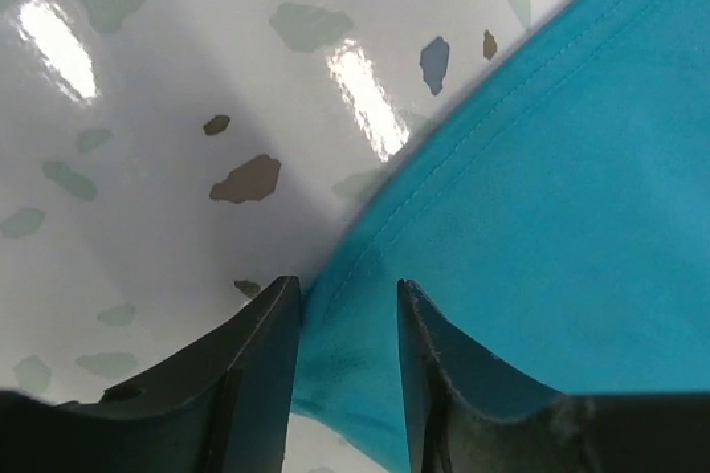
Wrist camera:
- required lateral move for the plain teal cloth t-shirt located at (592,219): right
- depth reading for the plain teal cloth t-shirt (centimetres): 17.9
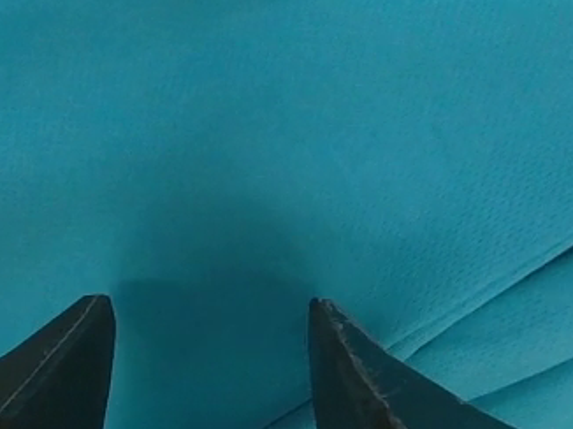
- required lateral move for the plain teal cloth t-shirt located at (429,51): right
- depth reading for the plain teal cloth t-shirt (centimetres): 14.1
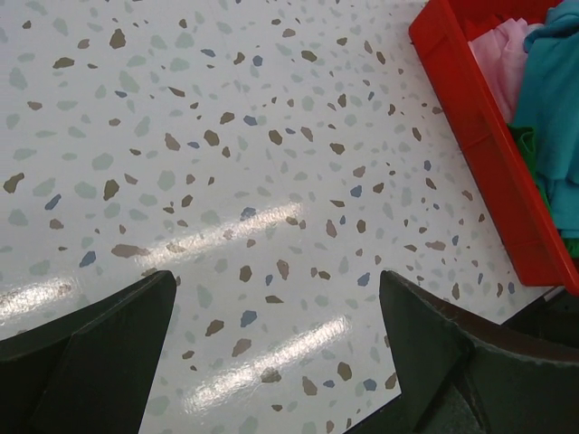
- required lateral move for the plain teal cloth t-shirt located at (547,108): right
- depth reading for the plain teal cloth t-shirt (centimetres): 42.4
